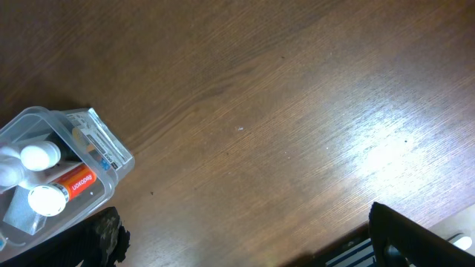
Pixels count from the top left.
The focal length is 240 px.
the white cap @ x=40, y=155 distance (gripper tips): 10.2 in
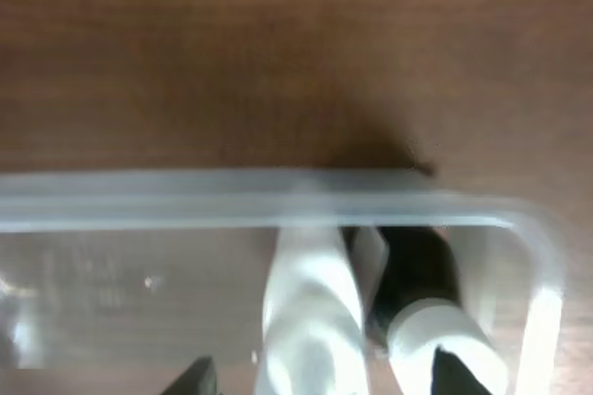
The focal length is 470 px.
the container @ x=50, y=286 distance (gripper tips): 8.4 in
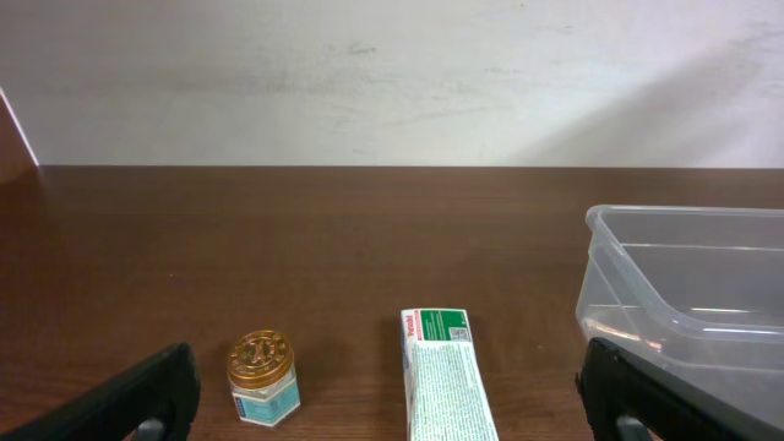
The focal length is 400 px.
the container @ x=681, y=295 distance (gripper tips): 14.1 in
